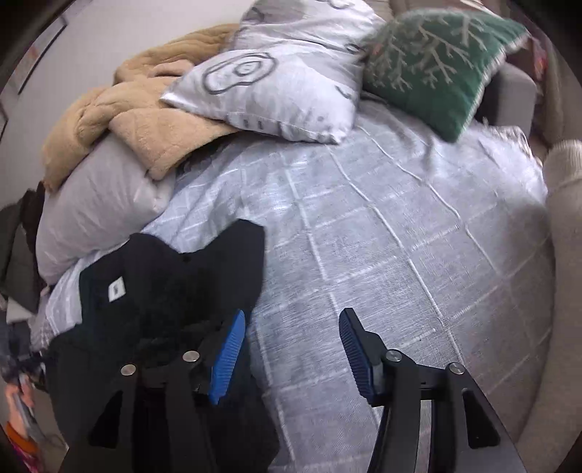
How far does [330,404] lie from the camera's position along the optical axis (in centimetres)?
14.0

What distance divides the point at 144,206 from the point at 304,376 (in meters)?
0.408

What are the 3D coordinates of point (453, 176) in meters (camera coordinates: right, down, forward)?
(0.195, -0.094, 0.212)

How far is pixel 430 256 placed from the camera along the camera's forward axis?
0.561 feet

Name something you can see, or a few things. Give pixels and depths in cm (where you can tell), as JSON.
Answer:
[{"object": "jacket", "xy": [175, 291]}, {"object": "tan blanket", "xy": [127, 116], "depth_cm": 27.6}, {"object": "patterned white cushion", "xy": [273, 84], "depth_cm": 29.6}, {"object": "green cushion", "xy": [437, 66]}, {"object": "bed cover", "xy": [400, 255], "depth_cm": 18.4}]

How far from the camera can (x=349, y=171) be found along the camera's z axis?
0.279m

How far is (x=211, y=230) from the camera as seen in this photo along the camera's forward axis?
0.328 meters

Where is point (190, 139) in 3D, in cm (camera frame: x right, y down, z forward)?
(-18.1, -20.0, 32.6)

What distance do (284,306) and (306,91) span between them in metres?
0.333

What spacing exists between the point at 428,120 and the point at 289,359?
0.394 meters

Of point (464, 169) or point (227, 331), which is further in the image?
point (464, 169)

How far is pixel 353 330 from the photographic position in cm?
9.7

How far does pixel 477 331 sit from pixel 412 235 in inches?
4.21

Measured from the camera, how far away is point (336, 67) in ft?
1.081

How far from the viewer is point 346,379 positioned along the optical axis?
147 mm

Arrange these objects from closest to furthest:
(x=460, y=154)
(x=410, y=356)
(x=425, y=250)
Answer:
(x=410, y=356), (x=425, y=250), (x=460, y=154)

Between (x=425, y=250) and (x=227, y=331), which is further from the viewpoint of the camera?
(x=425, y=250)

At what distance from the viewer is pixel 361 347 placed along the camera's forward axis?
0.085 meters
